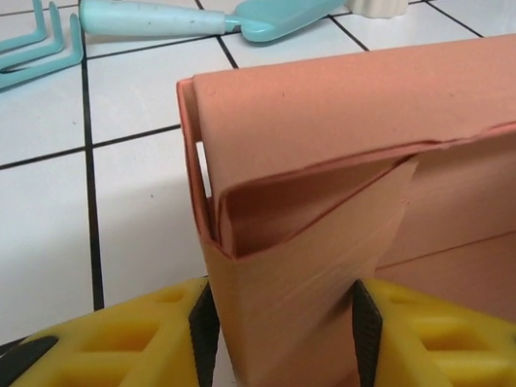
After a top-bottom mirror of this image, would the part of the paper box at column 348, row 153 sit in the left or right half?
right
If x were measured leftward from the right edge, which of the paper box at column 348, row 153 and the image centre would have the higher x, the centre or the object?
the centre
